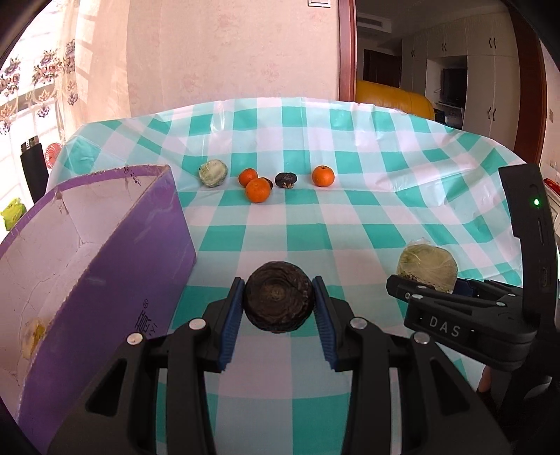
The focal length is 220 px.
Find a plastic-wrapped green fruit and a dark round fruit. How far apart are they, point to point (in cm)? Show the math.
Plastic-wrapped green fruit: at (212, 173), depth ~ 40.4 cm
Dark round fruit: at (279, 297), depth ~ 10.5 cm
Gap across the image ~ 19.7 cm
Depth gap = 40.4 - 10.5 = 29.9 cm
Distance = sqrt(gap across the image**2 + depth gap**2) = sqrt(19.7**2 + 29.9**2) = 35.8 cm
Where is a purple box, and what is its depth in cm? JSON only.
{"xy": [98, 261], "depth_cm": 8.7}
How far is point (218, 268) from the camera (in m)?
0.241
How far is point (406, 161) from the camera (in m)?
0.417
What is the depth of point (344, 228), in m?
0.301
